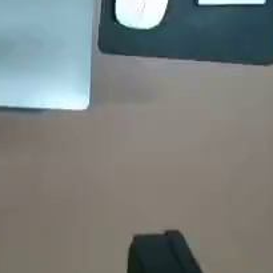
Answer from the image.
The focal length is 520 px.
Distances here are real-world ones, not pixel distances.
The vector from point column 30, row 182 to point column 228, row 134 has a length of 9.7 inches.
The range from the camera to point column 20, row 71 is 19.6 inches.
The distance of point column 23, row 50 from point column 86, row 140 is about 6.2 inches.
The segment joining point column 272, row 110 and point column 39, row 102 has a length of 11.4 inches.
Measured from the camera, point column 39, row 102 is 19.6 inches away.
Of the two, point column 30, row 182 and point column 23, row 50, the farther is point column 30, row 182.
